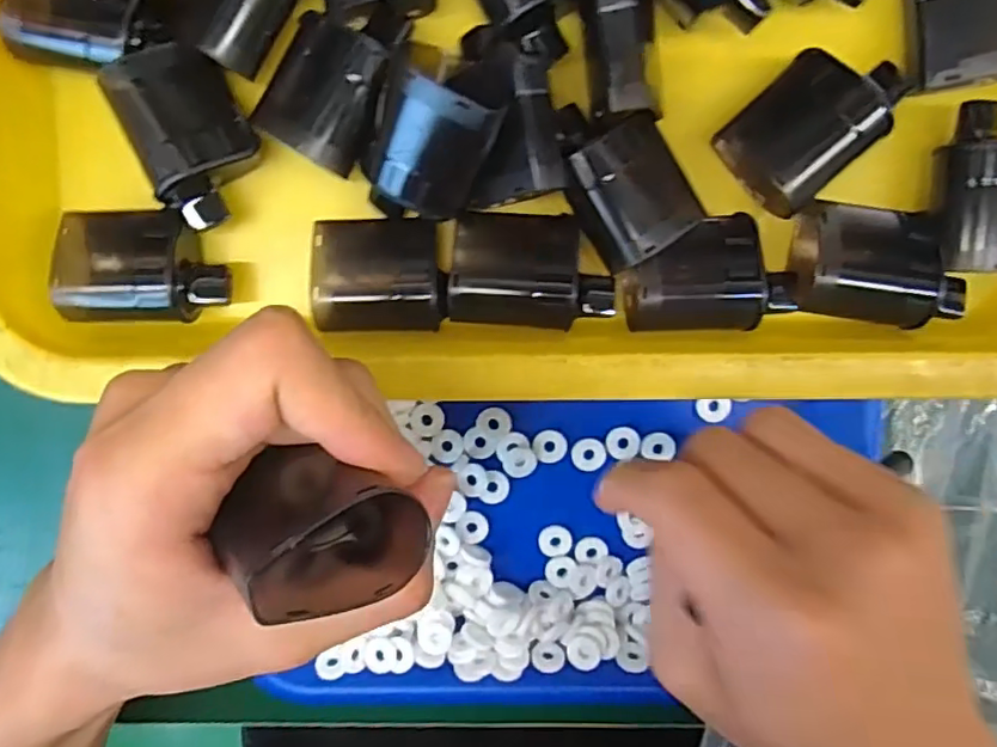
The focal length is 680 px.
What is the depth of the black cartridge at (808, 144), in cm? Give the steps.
Opposite edges: (747, 192), (894, 65)
True size ≈ 6.3 cm
Size in the image = √((894 - 747)² + (192 - 65)²) = 194 px
Depth = focal length × true size / size in the image = 680 × 6.3 / 194 = 22.1 cm
